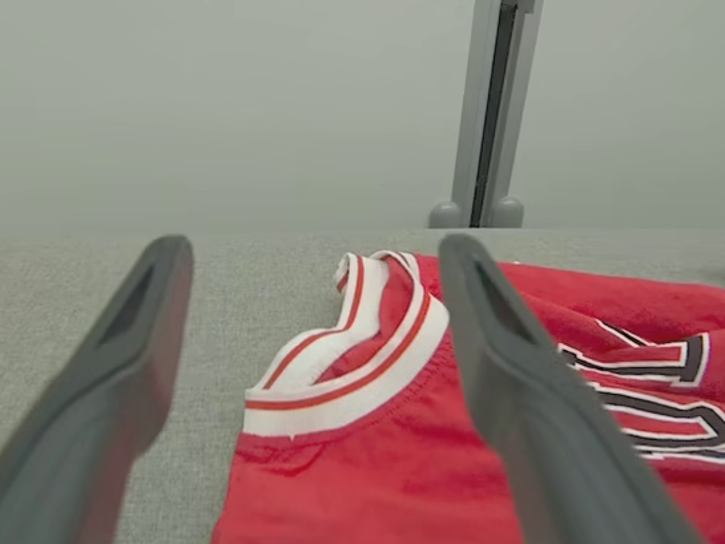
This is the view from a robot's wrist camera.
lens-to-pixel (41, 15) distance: 63.5 cm
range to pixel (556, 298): 31.7 cm
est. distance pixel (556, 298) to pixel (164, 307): 26.0 cm
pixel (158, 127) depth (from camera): 71.5 cm
